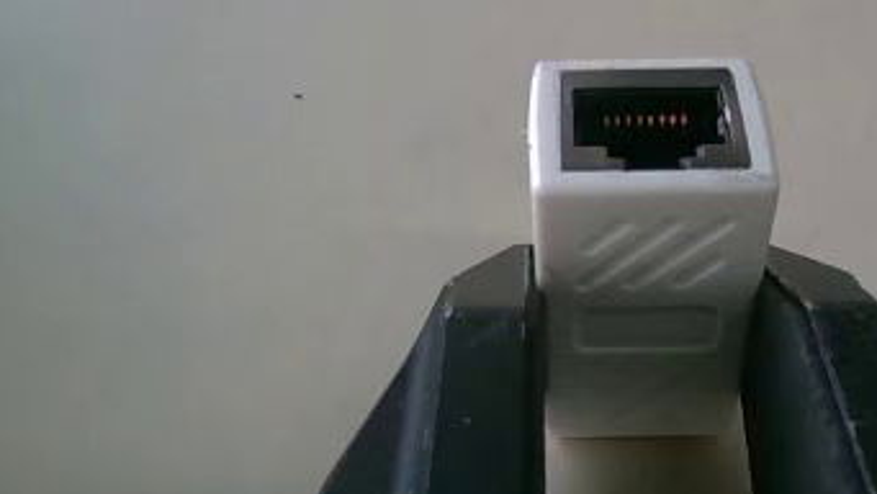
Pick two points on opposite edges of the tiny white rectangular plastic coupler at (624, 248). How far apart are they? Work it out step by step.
Actual size ≈ 2.0 cm
Opposite edges: (537, 251), (771, 244)
Size in pixels = sqrt((771 - 537)^2 + (251 - 244)^2) = 234 px
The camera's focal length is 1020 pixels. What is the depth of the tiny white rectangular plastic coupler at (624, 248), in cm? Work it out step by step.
Depth = focal length * actual size / size in pixels = 1020 * 2.0 / 234 = 8.7 cm
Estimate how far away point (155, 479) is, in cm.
10.5
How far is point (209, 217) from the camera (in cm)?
13.2
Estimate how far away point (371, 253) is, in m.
0.127
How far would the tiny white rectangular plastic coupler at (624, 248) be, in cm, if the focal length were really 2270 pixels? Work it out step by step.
Depth = focal length * actual size / size in pixels = 2270 * 2.0 / 234 = 19.4 cm
